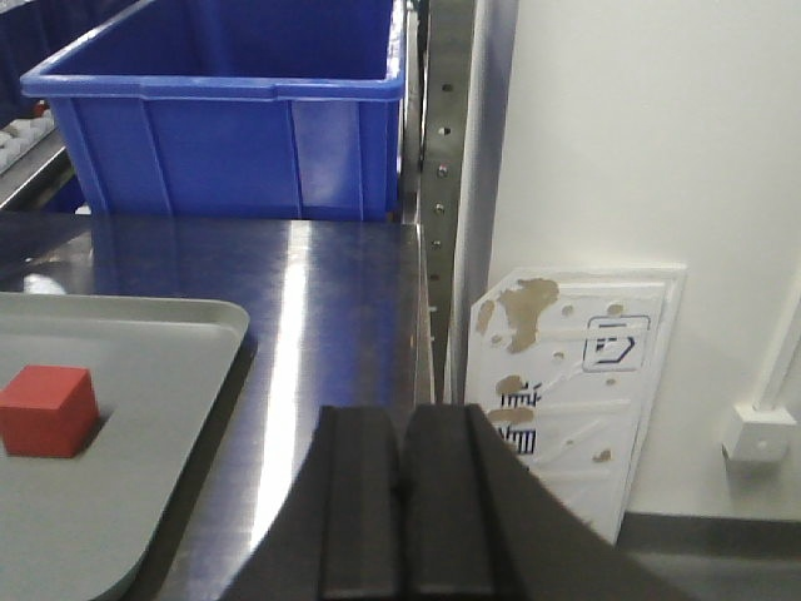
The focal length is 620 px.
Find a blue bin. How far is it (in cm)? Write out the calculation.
Position in the image: (198, 107)
Endpoints: (53, 110), (398, 110)
Apparent span = 398 - 53 = 345 px
Real span ~ 31.9 cm
Distance = focal length * real span / apparent span = 620 * 31.9 / 345 = 57.3 cm
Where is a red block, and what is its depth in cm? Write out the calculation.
Position in the image: (48, 406)
Endpoints: (49, 366), (49, 456)
Apparent span = 456 - 366 = 90 px
Real span ~ 4.7 cm
Distance = focal length * real span / apparent span = 620 * 4.7 / 90 = 32.4 cm
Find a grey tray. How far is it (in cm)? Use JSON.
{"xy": [79, 518], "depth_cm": 29.9}
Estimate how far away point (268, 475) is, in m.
0.333
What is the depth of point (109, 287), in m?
0.501
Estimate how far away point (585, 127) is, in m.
0.796
